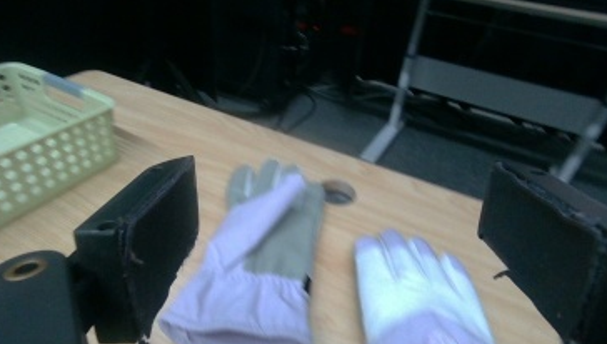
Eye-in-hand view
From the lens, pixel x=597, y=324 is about 0.064 m away.
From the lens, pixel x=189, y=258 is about 0.362 m away.
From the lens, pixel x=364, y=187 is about 0.478 m away.
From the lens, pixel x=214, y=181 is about 0.461 m away.
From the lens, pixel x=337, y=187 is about 0.474 m away.
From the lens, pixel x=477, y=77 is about 1.512 m away.
